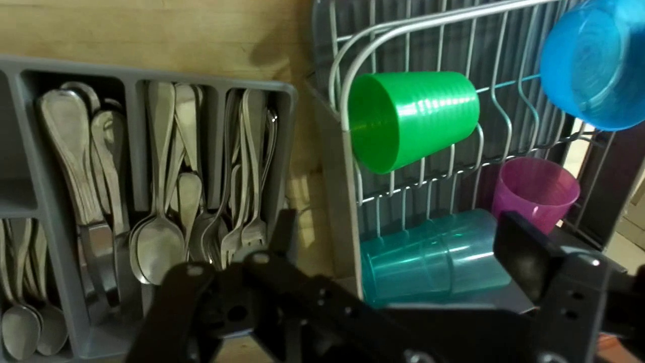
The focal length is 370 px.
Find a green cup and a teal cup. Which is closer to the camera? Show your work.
Green cup: at (415, 118), depth ≈ 25.1 cm
Teal cup: at (435, 259), depth ≈ 38.4 cm
Depths: 25.1 < 38.4
Closer: green cup
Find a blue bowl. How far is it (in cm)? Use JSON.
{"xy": [594, 65], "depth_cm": 35.9}
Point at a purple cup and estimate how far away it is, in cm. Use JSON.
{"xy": [536, 189], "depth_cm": 41.4}
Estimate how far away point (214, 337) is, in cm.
11.0
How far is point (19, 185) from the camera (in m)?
0.29
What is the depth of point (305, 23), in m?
0.31
